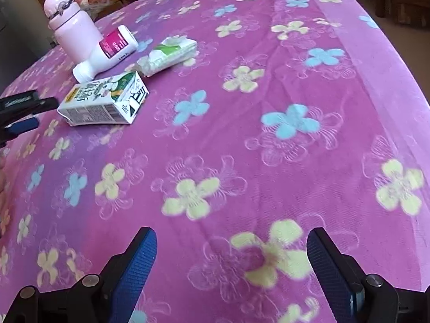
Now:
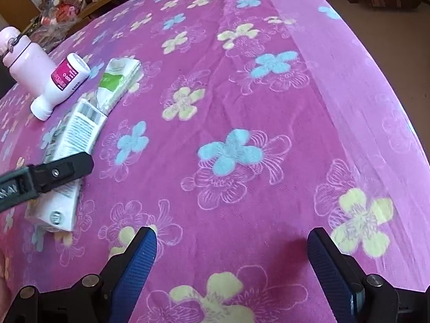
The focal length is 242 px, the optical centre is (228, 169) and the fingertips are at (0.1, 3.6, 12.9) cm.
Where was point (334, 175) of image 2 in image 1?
[377, 147]
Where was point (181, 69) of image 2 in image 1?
[238, 51]
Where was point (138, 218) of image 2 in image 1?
[199, 171]
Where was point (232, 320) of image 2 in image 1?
[291, 265]
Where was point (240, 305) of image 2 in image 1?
[300, 250]
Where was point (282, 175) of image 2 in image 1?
[336, 143]
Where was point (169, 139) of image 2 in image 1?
[231, 107]
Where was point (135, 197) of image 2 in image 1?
[196, 153]
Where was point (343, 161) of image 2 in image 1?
[383, 137]
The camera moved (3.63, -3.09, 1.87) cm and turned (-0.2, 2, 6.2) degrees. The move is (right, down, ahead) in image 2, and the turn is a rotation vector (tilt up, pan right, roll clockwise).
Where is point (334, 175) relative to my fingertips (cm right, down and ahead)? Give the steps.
Same point in image 1: (377, 147)
Lens distortion: too large to triangulate
Depth ≈ 13.3 cm
Right of the camera ≈ 6.2 cm
Down from the camera ≈ 0.4 cm
Offset = (right, down, depth) − fingertips = (6.2, 0.4, 13.3) − (0.1, 3.6, 12.9) = (6.1, -3.2, 0.4) cm
Between the fingers? no
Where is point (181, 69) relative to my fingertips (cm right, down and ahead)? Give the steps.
Same point in image 1: (238, 51)
Lens distortion: too large to triangulate
Depth ≈ 22.8 cm
Right of the camera ≈ -4.8 cm
Down from the camera ≈ -10.1 cm
Offset = (right, down, depth) − fingertips = (-4.8, -10.1, 22.8) − (0.1, 3.6, 12.9) = (-4.9, -13.7, 9.9) cm
Between the fingers? no
